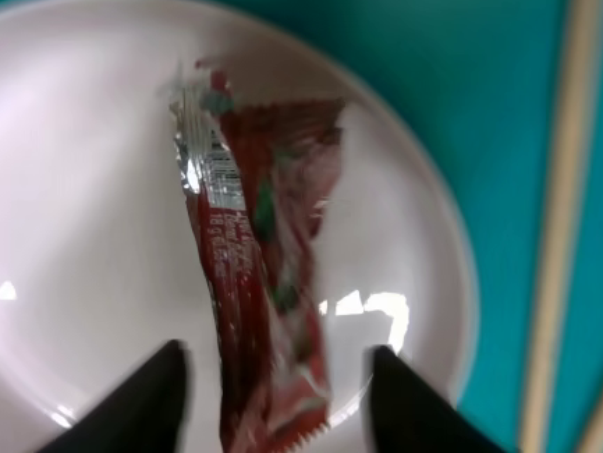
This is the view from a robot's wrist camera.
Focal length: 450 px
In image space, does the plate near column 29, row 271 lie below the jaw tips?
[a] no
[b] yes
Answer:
a
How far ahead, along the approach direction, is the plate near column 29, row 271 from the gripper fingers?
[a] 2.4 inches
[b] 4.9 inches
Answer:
a
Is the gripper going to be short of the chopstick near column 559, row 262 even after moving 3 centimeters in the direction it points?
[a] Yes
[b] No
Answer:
a
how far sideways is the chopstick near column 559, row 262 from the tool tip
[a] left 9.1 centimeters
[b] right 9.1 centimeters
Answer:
b
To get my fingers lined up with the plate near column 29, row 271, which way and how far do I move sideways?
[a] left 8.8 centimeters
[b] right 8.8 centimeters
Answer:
a
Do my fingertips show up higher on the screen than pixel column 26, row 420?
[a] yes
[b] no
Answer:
a
